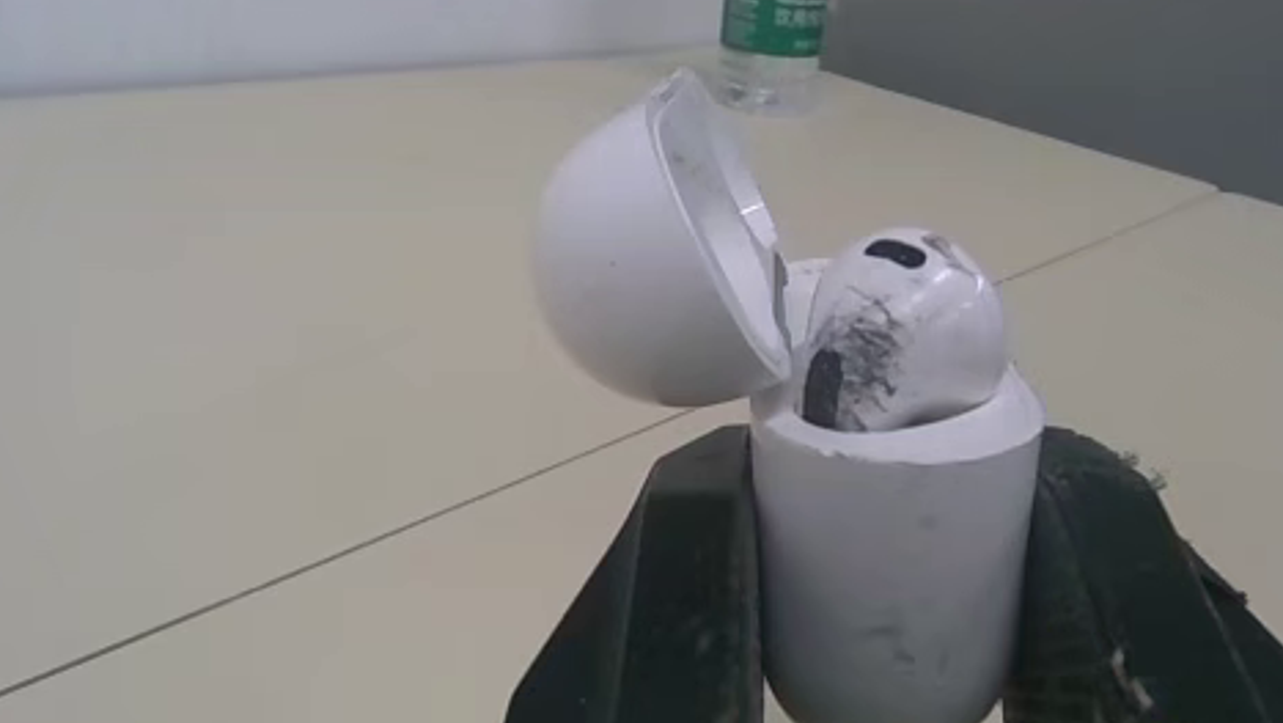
the rounded seated earbud near (897, 331) width estimate	1.3 cm
the earbud case near (886, 600) ↔ the rounded seated earbud near (897, 331) distance	1.8 cm
range to the earbud case near (886, 600)	7.2 cm
